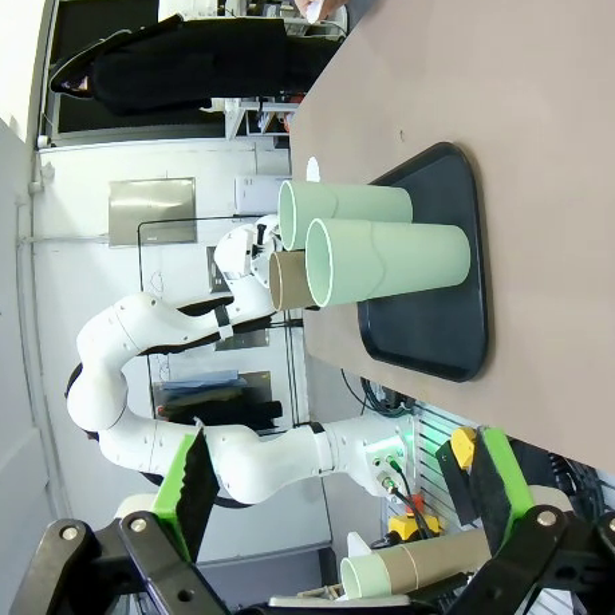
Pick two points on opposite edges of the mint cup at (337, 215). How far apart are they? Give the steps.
True size ≈ 16.9 cm
Opposite edges: (279, 215), (412, 215)
Size in the image = 412 − 279 = 133 px
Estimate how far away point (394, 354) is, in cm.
69.0
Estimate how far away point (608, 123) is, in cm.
30.1
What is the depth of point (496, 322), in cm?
46.6
